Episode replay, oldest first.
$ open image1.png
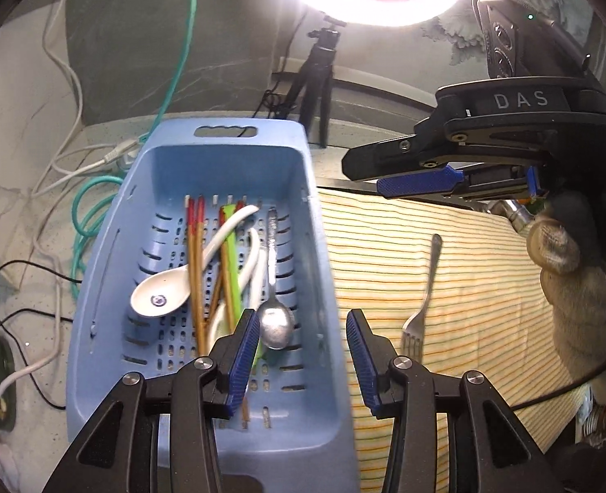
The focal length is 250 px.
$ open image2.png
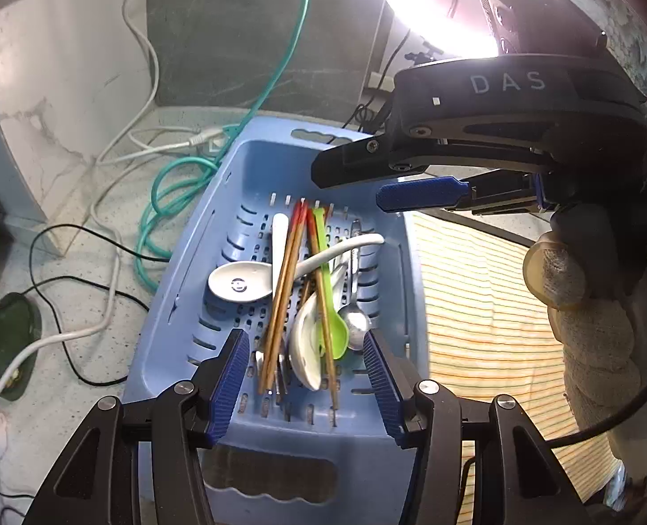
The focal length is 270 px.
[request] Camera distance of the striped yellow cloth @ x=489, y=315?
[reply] The range from the camera to the striped yellow cloth @ x=489, y=315 is 10.0 inches.
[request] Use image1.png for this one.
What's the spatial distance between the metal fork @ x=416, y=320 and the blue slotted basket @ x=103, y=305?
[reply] Measured in 3D, the distance from the metal fork @ x=416, y=320 to the blue slotted basket @ x=103, y=305 is 10.6 inches.
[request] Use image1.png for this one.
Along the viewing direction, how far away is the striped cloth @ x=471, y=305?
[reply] In camera coordinates, the striped cloth @ x=471, y=305 has a depth of 9.3 inches.
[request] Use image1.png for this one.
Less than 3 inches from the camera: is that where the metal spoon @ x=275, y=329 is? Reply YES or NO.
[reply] NO.
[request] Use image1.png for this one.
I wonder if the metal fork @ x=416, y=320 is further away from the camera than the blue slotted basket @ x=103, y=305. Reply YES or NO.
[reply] YES.
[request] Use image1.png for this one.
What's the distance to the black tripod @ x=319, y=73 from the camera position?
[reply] The black tripod @ x=319, y=73 appears at a camera distance of 10.3 inches.
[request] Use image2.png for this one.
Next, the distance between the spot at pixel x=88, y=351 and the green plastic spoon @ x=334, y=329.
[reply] The vector from the spot at pixel x=88, y=351 to the green plastic spoon @ x=334, y=329 has a length of 9.5 inches.
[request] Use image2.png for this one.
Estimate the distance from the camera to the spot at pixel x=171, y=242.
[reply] In camera coordinates, the spot at pixel x=171, y=242 has a depth of 10.7 inches.
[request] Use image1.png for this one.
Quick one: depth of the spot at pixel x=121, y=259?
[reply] The spot at pixel x=121, y=259 sits 6.9 inches from the camera.
